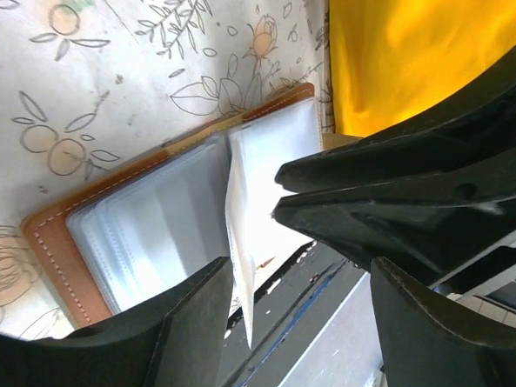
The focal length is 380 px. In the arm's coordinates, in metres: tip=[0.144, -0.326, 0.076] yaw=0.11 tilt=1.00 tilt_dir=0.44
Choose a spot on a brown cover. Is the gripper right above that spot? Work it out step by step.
Brown cover: at (46, 234)
Going straight down, the gripper lands at: (194, 210)
Error right in the image ≈ -0.059 m
Error up in the image ≈ 0.022 m (measured in the arm's xy plane; from this camera angle, the point appears below the landing spot)
Image right, in the arm's axes = (cos(yaw), sin(yaw)) = (cos(0.11), sin(0.11)) = (0.994, 0.110)
Image up, in the arm's axes = (-sin(yaw), cos(yaw)) = (-0.110, 0.994)
Move = error right × image right + error up × image up = -0.059 × (0.994, 0.110) + 0.022 × (-0.110, 0.994) = (-0.061, 0.015) m
Target = tip + move = (0.144, -0.326) + (-0.061, 0.015) = (0.083, -0.311) m
Distance to move = √((-0.061)² + 0.015²) = 0.063 m
Lined up (within 0.02 m)? 0.063 ≥ 0.02, so no
